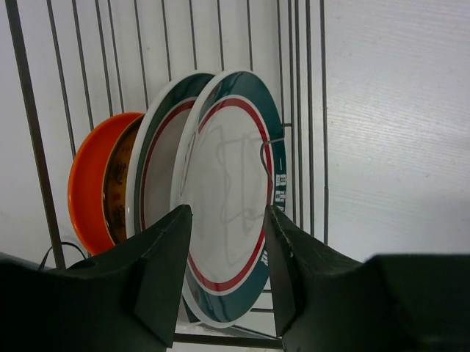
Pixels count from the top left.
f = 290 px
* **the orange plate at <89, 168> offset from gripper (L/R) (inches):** left: 4.3
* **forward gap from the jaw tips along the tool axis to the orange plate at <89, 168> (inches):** 2.6
